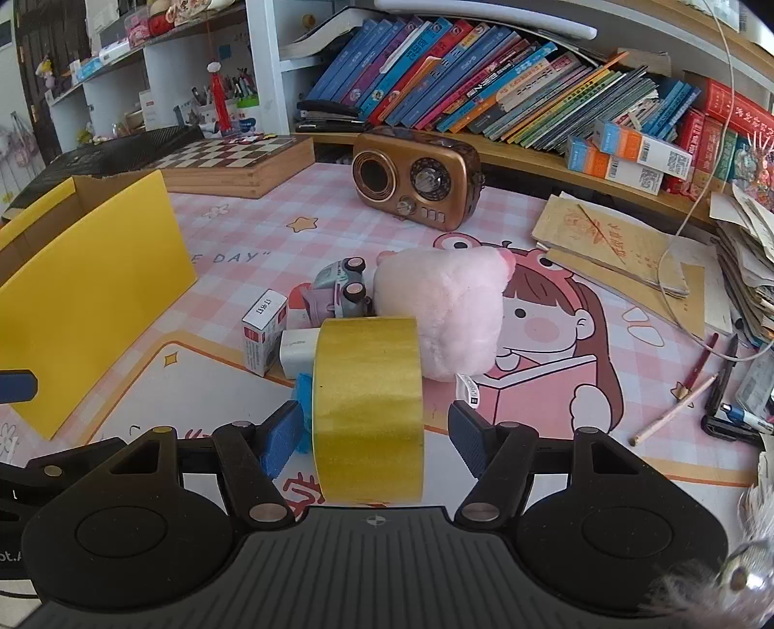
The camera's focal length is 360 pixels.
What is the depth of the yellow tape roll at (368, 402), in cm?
13.6
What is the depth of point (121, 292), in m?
0.243
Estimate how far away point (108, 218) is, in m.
0.213
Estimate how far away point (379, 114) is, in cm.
52.4
